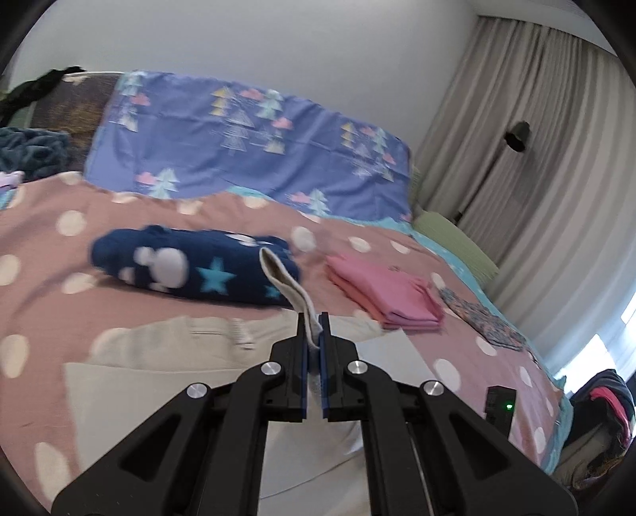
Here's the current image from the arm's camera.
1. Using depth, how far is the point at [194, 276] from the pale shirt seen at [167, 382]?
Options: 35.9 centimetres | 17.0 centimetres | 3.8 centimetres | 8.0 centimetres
17.0 centimetres
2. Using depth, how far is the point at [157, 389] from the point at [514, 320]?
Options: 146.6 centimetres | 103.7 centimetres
146.6 centimetres
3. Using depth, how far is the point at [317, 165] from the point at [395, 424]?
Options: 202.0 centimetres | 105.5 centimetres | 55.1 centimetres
105.5 centimetres
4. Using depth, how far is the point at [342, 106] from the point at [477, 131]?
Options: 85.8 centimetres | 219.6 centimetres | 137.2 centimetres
85.8 centimetres
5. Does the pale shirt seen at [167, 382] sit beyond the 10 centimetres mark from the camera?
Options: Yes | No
Yes
